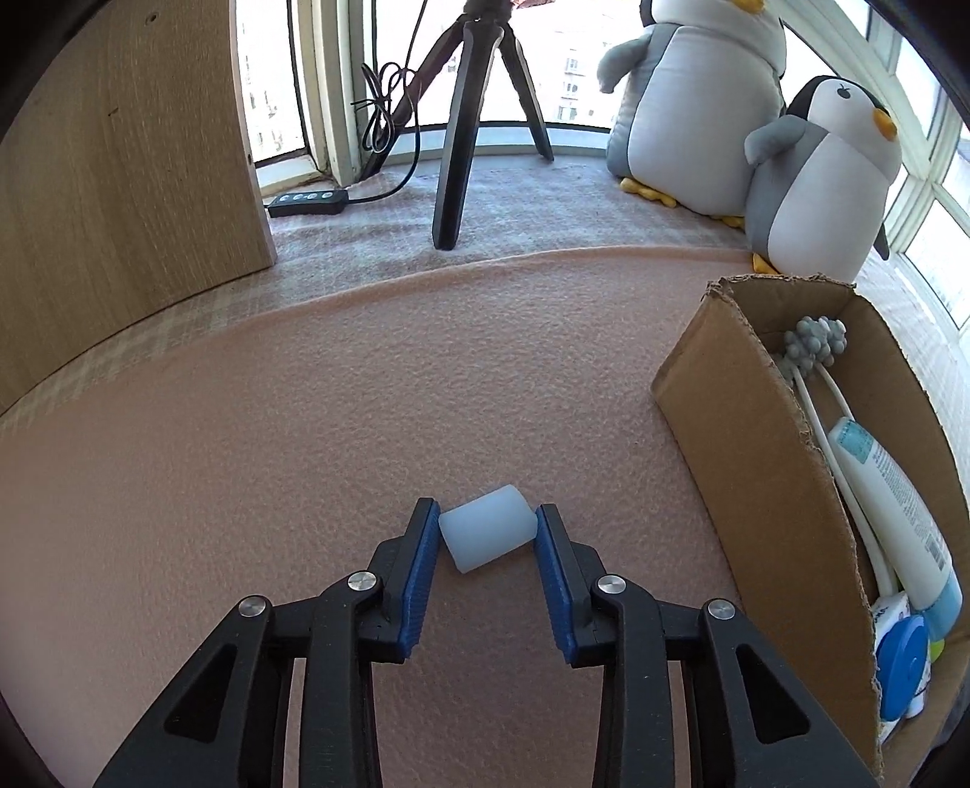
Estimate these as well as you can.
Would moving the small white translucent cylinder at 487,536 leftward in the camera view bring it horizontally closer to the power strip at 308,202?
Options: no | yes

yes

Ranked by vertical place in the image, with rank 1 nearest the top edge, which of the black tripod at 454,139 or the small white translucent cylinder at 487,536 has the higher-numbered rank?
Options: the black tripod | the small white translucent cylinder

the small white translucent cylinder

From this camera angle, which side of the power strip at 308,202 should you avoid searching to find the small white translucent cylinder at 487,536: right or left?
Options: left | right

left

In a depth visualization where nearer surfaces are drawn brighter, which would appear brighter, the small white translucent cylinder at 487,536 or the black tripod at 454,139?
Options: the black tripod | the small white translucent cylinder

the small white translucent cylinder

Nudging the cardboard box at 745,437 so it sits further from the image's vertical centre line means moving it which way, right or left?
Options: left | right

right

To find the cardboard box at 745,437 in a copy of this photo rotated 180 degrees, should you look on the left or right?
Options: right | left

left

